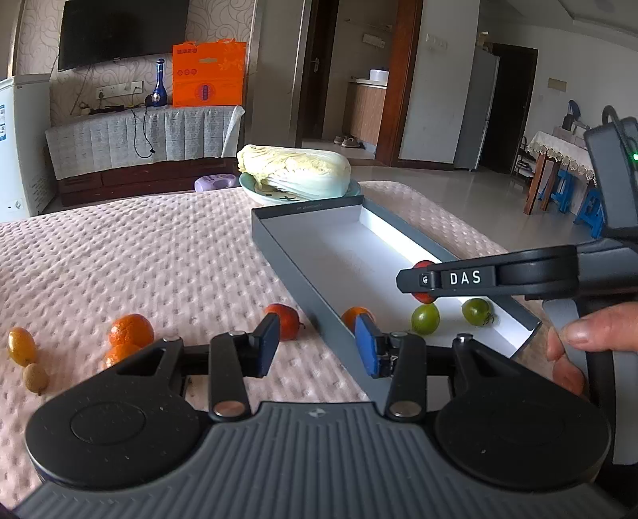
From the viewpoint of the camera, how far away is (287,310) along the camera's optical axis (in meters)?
0.237

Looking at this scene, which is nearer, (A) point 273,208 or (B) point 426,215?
(A) point 273,208

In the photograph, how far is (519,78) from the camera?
3.006 metres

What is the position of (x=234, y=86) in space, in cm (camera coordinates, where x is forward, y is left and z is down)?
(142.5, 46.2, -90.9)

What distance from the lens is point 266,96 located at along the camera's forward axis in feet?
6.183

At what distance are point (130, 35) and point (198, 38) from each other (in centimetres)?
47.9

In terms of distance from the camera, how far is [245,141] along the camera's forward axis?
2.001 metres

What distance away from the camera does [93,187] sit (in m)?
1.367

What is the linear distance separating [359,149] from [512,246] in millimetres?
2071

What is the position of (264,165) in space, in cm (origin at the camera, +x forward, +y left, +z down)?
(47.0, 8.7, -13.9)

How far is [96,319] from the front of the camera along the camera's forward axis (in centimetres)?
21.9

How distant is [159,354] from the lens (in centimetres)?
8.3

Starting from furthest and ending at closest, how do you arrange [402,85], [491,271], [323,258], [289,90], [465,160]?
1. [465,160]
2. [402,85]
3. [289,90]
4. [323,258]
5. [491,271]

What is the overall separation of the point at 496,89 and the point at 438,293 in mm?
4612

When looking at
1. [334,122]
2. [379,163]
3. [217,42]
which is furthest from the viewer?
[334,122]

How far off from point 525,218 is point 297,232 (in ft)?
8.459

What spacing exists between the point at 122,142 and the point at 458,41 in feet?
9.799

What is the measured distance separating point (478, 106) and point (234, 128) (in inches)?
107.03

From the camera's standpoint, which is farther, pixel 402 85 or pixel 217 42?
pixel 402 85

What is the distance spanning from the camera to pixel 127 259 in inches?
11.94

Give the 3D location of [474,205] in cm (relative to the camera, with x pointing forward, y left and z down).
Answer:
(220.1, -128.6, -36.8)

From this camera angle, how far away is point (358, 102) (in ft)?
10.385

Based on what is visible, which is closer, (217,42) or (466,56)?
(217,42)
